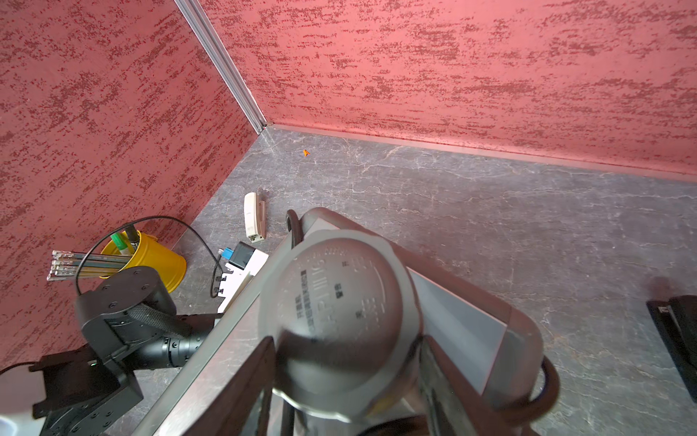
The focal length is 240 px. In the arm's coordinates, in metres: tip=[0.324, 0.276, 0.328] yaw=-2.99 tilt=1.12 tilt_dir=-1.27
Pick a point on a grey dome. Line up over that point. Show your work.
Grey dome: at (339, 301)
Going straight down, the gripper lands at: (345, 353)
Error right in the picture ~ 0.003 m
Error up in the picture ~ 0.013 m
Picture right, in the arm's axes = (cos(yaw), sin(yaw)) = (cos(-2.99), sin(-2.99)) = (-0.989, -0.151)
Picture up, in the arm's axes = (-sin(yaw), cos(yaw)) = (0.151, -0.989)
Move = error right * picture right + error up * picture up = 0.003 * (-0.989, -0.151) + 0.013 * (0.151, -0.989) = (-0.001, -0.013) m
Target = tip + move = (0.324, 0.276) + (-0.001, -0.013) = (0.323, 0.263) m
Length of the move = sqrt((-0.001)**2 + (-0.013)**2) = 0.013 m
Lined up before moving (within 0.02 m)? 0.013 < 0.02, so yes
